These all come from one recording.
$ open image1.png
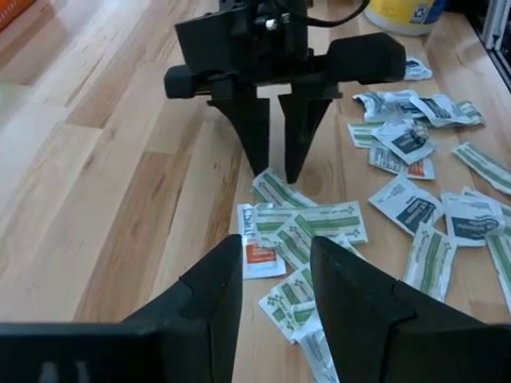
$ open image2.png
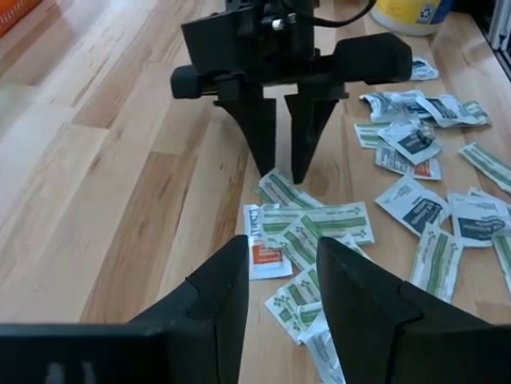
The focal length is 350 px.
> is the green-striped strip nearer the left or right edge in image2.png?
Right.
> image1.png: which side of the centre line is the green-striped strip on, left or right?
Right.
